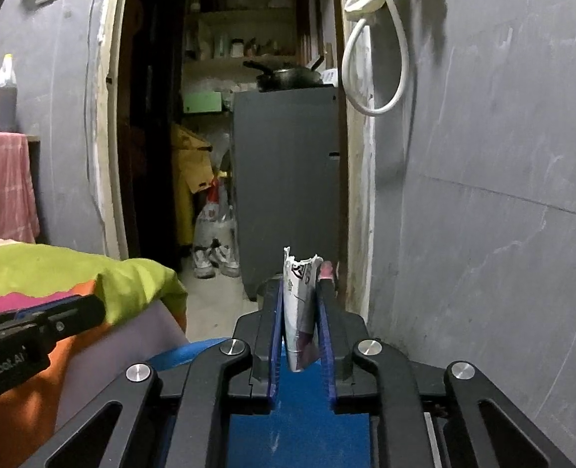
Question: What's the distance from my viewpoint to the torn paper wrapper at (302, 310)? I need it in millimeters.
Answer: 105 mm

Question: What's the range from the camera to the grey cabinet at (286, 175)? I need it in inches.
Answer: 44.1 in

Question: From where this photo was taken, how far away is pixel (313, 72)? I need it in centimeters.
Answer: 123.2 cm

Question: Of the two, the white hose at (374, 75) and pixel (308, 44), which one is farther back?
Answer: pixel (308, 44)

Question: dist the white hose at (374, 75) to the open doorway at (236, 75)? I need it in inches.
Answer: 54.4 in

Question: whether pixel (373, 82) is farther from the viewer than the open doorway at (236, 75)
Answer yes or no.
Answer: no

